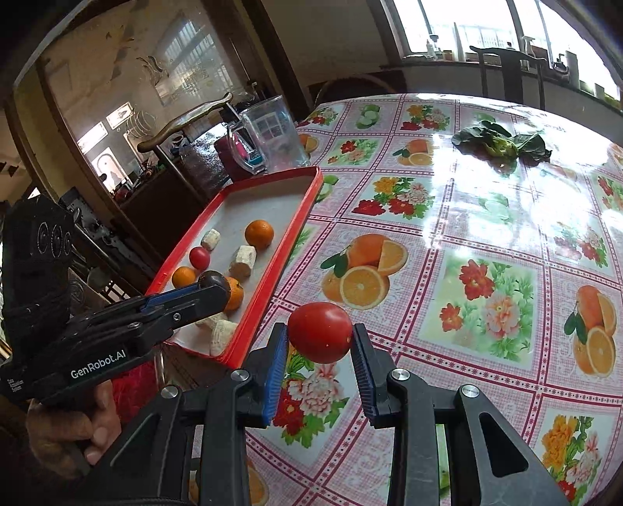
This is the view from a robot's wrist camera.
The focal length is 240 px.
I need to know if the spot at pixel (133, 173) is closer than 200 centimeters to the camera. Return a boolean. True
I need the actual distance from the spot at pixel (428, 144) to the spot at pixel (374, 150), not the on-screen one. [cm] 9.8 centimeters.
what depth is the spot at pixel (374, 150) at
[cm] 37.9 centimeters.
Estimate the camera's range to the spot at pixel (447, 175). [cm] 27.6 centimeters.
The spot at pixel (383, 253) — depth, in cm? 23.1 centimeters.
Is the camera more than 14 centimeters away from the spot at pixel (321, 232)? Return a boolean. True
